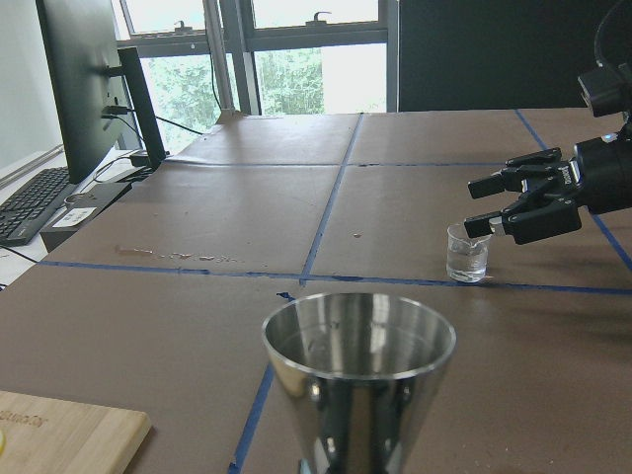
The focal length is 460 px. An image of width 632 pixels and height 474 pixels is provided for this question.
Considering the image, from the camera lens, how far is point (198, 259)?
64.6 centimetres

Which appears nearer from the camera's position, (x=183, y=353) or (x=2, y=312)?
(x=183, y=353)

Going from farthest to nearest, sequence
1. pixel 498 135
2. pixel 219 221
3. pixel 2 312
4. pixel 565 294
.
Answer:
pixel 498 135 > pixel 219 221 > pixel 2 312 > pixel 565 294

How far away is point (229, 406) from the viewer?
41.5 cm

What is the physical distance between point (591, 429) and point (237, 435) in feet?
0.95

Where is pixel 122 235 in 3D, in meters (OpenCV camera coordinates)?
(-0.305, -0.006, 0.724)

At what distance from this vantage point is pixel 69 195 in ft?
3.62

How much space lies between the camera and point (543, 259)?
0.58 meters

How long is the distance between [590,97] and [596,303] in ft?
0.77

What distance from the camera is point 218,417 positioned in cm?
40.6

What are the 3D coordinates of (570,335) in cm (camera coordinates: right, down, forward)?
(25.6, 9.7, 46.3)

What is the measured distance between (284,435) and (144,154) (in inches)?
39.99

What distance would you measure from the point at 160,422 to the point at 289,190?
507 mm

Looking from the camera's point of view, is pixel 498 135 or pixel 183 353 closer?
pixel 183 353

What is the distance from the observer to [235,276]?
602mm

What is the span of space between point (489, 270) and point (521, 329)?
113 mm

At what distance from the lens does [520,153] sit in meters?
0.91

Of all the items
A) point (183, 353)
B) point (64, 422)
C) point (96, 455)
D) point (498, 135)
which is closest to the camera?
point (96, 455)

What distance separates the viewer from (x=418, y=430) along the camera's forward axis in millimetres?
244

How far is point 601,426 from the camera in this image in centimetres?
37.0

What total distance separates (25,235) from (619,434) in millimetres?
1029

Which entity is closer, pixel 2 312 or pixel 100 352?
pixel 100 352

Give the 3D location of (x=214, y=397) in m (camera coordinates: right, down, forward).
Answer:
(-0.094, 0.146, 0.426)
